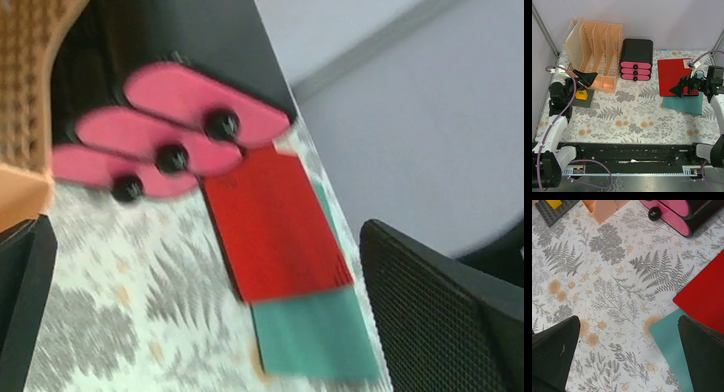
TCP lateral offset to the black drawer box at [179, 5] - 2.2 centimeters left.
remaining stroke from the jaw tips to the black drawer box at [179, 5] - 26.4 centimeters.
